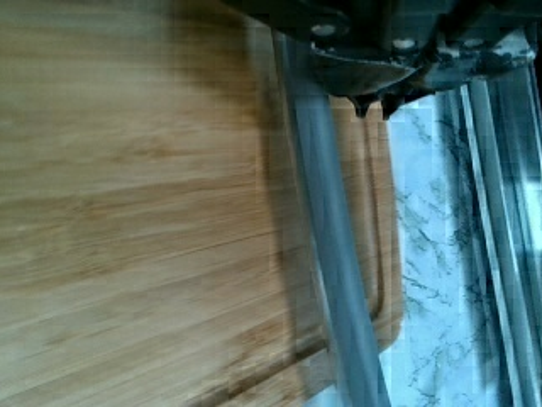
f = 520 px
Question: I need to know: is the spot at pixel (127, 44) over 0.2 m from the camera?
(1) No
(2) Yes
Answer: 1

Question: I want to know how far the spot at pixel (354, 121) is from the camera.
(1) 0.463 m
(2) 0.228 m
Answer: 2

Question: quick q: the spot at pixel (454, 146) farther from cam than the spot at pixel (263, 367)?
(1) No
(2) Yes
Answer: 2

